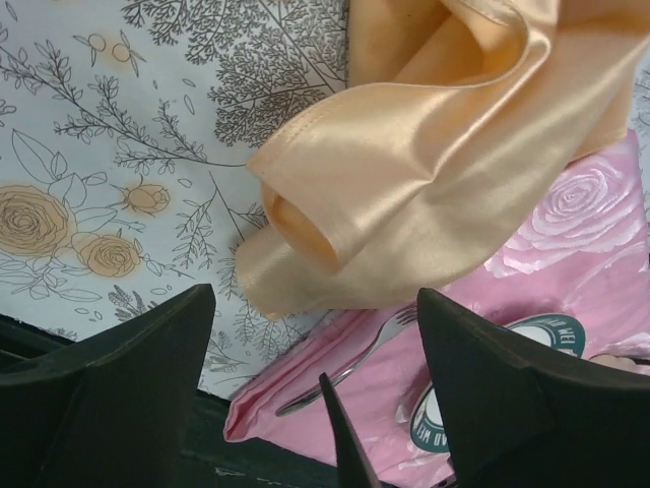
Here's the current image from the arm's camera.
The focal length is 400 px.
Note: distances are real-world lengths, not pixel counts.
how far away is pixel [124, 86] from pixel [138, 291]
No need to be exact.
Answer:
About 0.11 metres
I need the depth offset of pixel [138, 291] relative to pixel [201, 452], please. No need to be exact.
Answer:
About -0.10 metres
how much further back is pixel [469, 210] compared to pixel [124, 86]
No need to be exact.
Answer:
About 0.05 metres
